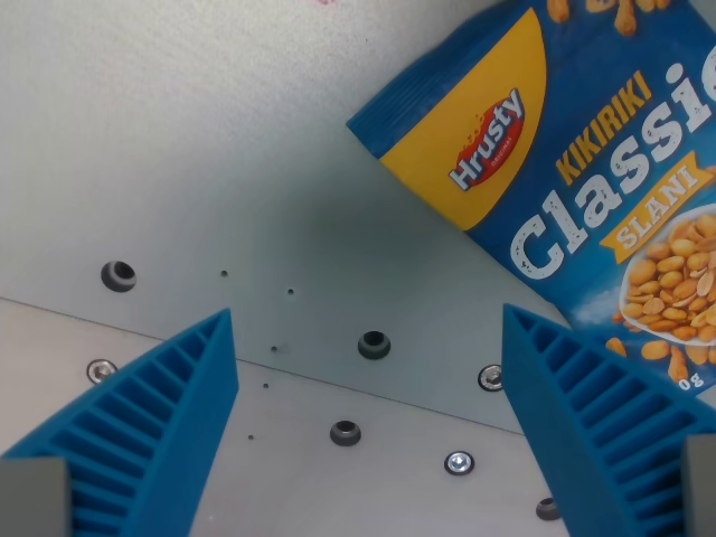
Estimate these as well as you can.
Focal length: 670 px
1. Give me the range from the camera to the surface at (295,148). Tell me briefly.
Measured from the camera, the surface at (295,148) is 33.7 cm away.
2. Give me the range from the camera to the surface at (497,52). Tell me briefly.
Measured from the camera, the surface at (497,52) is 30.7 cm away.
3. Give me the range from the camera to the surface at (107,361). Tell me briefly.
Measured from the camera, the surface at (107,361) is 39.3 cm away.
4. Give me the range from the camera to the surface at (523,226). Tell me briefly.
Measured from the camera, the surface at (523,226) is 34.5 cm away.
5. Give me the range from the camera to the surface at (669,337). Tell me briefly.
Measured from the camera, the surface at (669,337) is 37.5 cm away.
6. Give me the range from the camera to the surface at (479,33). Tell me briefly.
Measured from the camera, the surface at (479,33) is 30.7 cm away.
